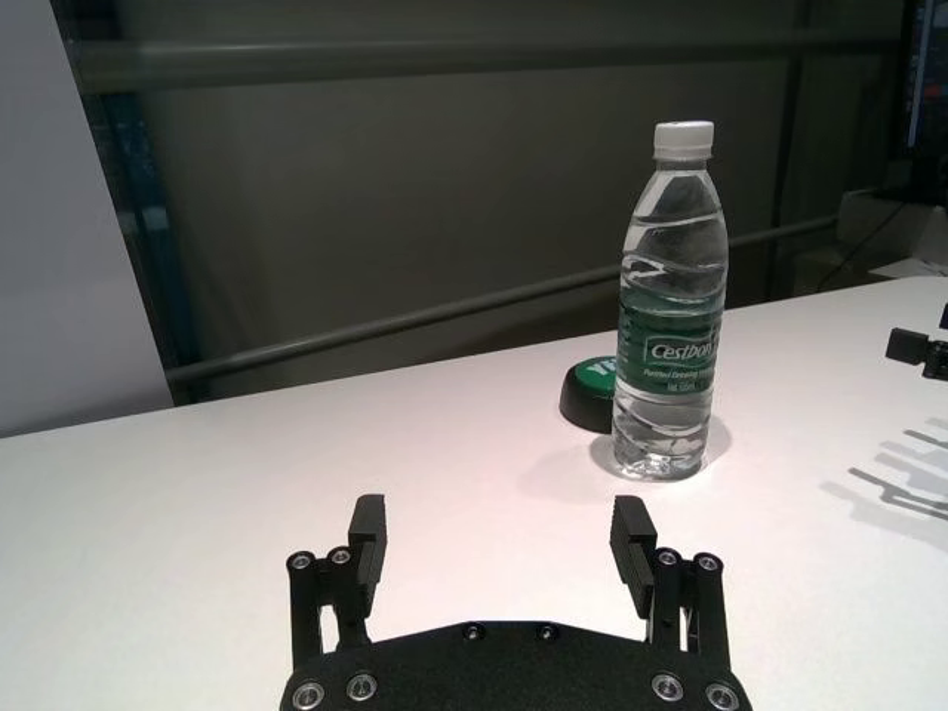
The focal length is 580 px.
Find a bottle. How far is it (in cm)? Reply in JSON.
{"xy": [674, 304], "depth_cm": 35.8}
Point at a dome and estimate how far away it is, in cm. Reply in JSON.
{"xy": [593, 391], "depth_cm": 47.0}
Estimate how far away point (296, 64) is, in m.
0.674
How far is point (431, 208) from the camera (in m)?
1.028
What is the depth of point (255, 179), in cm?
89.1
